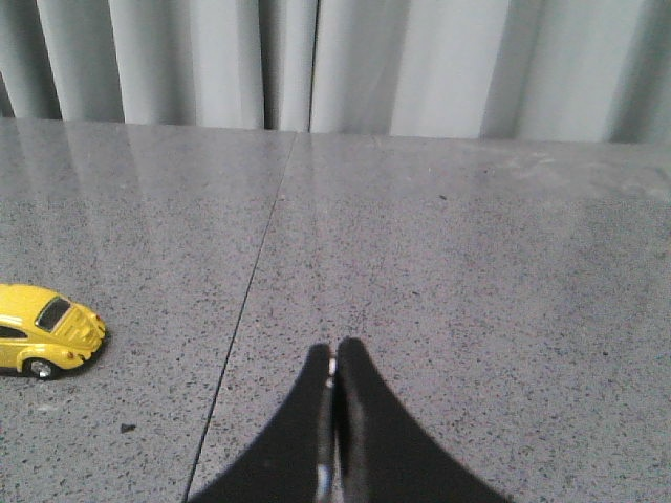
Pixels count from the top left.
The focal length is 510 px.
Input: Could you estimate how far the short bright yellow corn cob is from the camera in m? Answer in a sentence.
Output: No short bright yellow corn cob in view, so I can't say.
Input: the depth at the yellow beetle in m? Answer in a sentence.
Output: That's 0.292 m.
